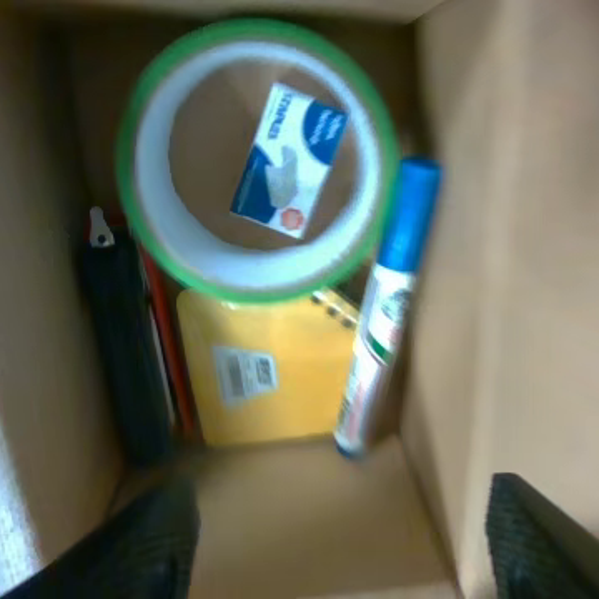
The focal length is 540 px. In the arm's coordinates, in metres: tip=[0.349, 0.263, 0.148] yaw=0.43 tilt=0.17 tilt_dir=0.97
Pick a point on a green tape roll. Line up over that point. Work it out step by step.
Green tape roll: at (237, 273)
Where the gripper would land: (304, 300)
Offset right in the picture: about -0.023 m
Offset up in the picture: about 0.007 m
Picture right, in the arm's axes = (cos(yaw), sin(yaw)) = (cos(0.43), sin(0.43)) = (0.909, 0.417)
Picture up, in the arm's axes = (-sin(yaw), cos(yaw)) = (-0.417, 0.909)
Move = offset right * picture right + offset up * picture up = -0.023 * (0.909, 0.417) + 0.007 * (-0.417, 0.909) = (-0.024, -0.003) m
Target = tip + move = (0.349, 0.263) + (-0.024, -0.003) = (0.325, 0.260) m
Distance to move = sqrt((-0.024)^2 + (-0.003)^2) = 0.024 m
Lined up already (within 0.02 m)? 0.024 >= 0.02, so no
